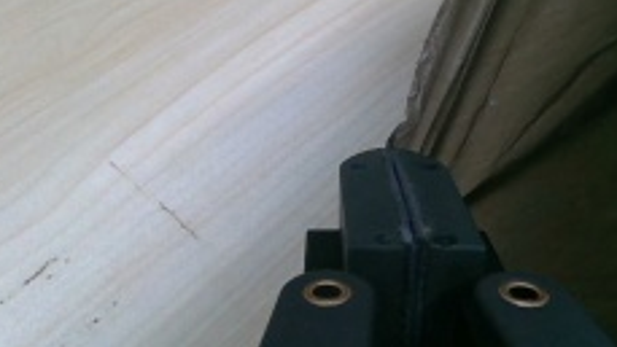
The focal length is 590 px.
From this vantage point, how far off is the spot at 405,273? A rough figure will do.
8cm
Is the spot at 526,337 or the spot at 335,203 the nearer one?
the spot at 526,337
Looking at this photo, what's the depth of the spot at 49,1? A rough figure will do.
26cm
Could you estimate how far the spot at 206,332 is from the camera? A rough figure will do.
19cm
Distance between the spot at 405,273 and the spot at 206,332 please
A rough figure will do.
12cm
Is the spot at 141,41 further away from the camera than the spot at 451,326? Write 1 for yes and 0 for no.
1
In three-dimensional space, how far apart are the spot at 49,1 and the spot at 141,41? A rough figure will do.
5cm
